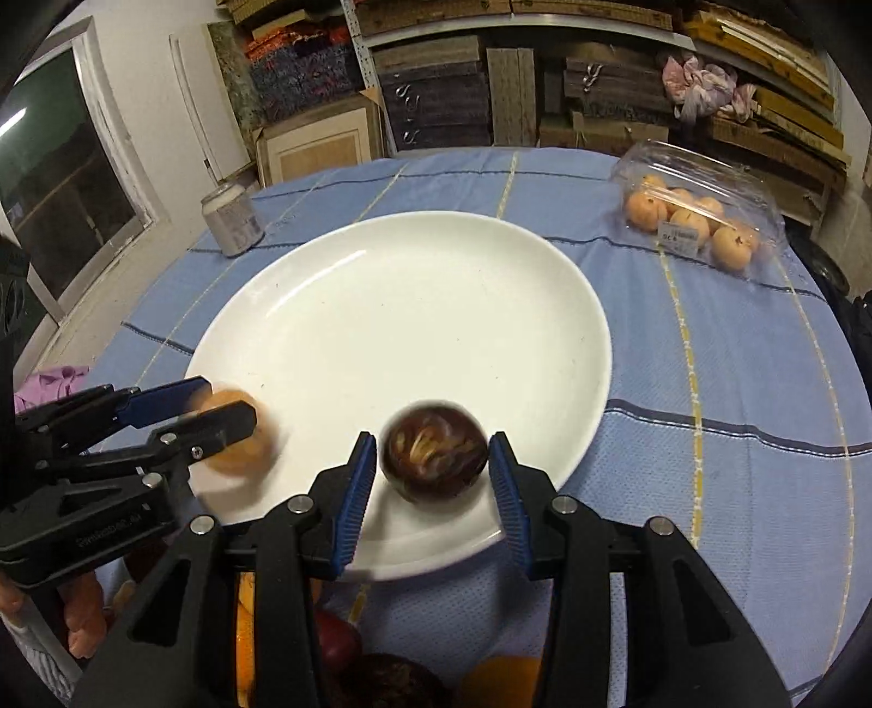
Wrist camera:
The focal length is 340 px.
### If the two objects were slid sideways until they lined up along the camera's line of sight, which would block the other from view, the pale round fruit at (646, 209) or the dark fruit at (434, 448)?
the dark fruit

### Turned upside down by a half turn, would the image show the pale round fruit at (646, 209) in its right half?
no

### If this photo were flipped top-to-bottom, would the dark fruit at (434, 448) be to the right or left of the pale round fruit at (646, 209)?
left

### Using screen coordinates where y increases downward, is the dy needed to move a cursor from the pale round fruit at (646, 209) to the dark fruit at (434, 448) negative or positive?
positive

### If the items were listed from top to bottom as they appear in the image, would the pale round fruit at (646, 209) come after the dark fruit at (434, 448)?
no

